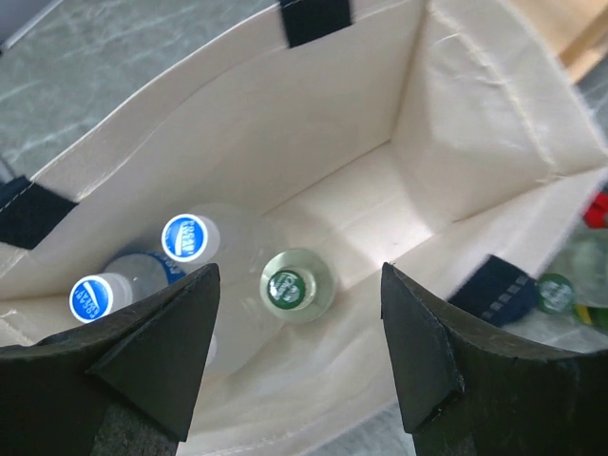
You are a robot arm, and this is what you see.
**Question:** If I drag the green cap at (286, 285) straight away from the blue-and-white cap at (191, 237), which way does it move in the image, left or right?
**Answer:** right

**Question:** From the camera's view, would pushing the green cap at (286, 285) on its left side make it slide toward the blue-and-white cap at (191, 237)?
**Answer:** no

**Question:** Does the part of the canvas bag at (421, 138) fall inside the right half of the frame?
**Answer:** yes

